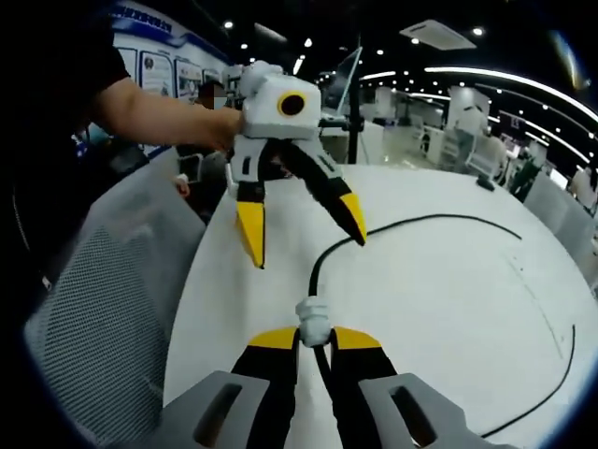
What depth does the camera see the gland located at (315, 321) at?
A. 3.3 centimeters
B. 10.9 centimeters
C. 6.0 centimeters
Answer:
B
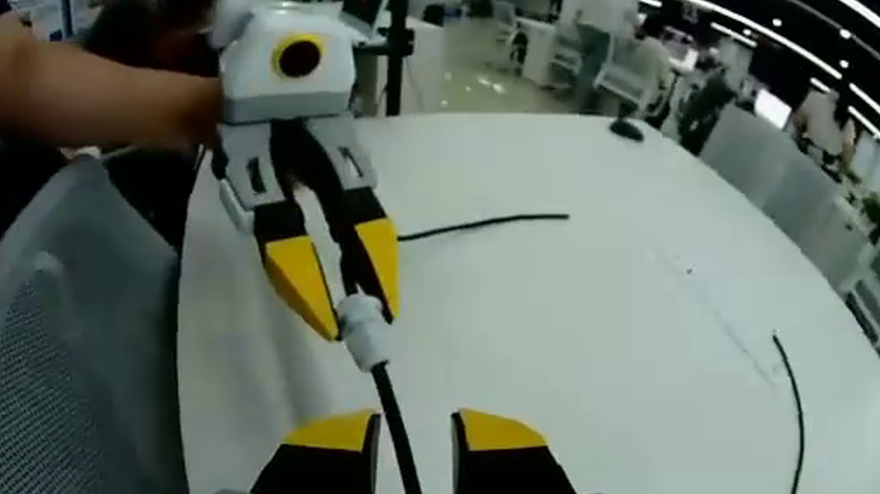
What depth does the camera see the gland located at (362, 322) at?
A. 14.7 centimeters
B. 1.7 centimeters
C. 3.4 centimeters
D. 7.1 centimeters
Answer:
A
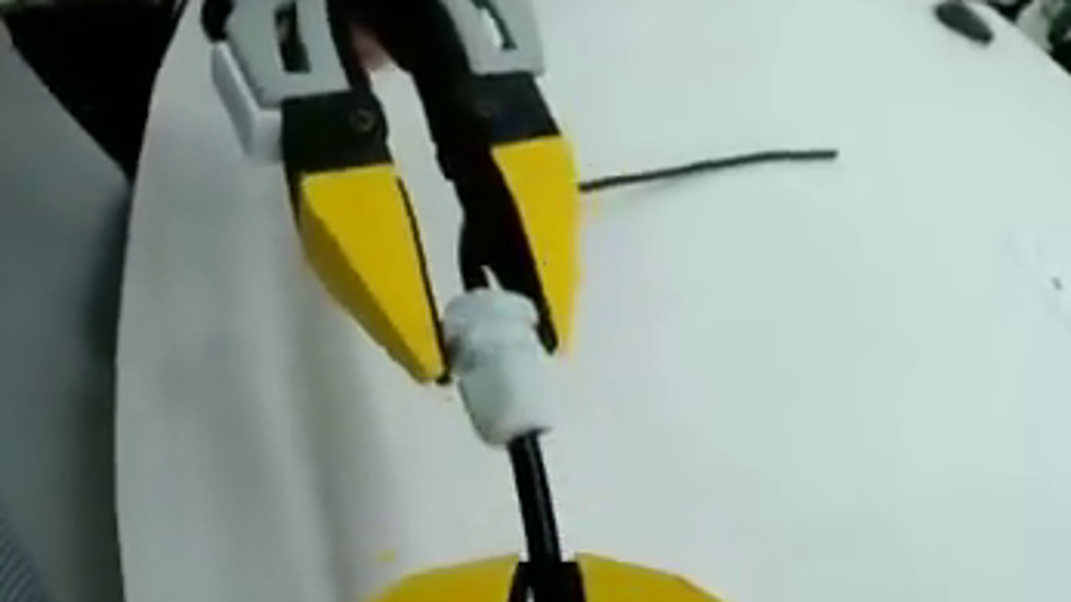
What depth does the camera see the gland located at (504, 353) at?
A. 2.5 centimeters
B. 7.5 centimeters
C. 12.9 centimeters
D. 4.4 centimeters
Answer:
C
